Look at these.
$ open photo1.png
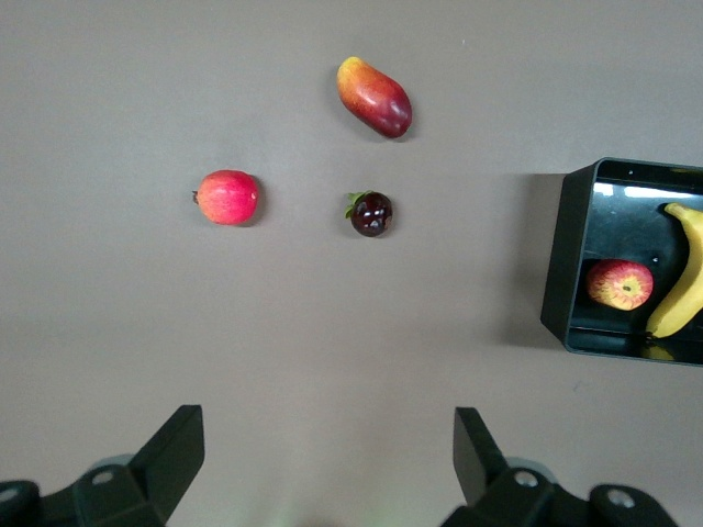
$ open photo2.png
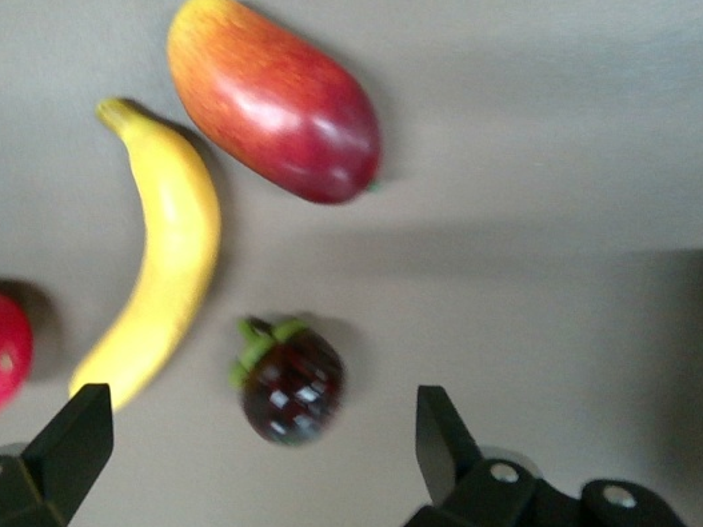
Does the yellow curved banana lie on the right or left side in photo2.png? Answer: left
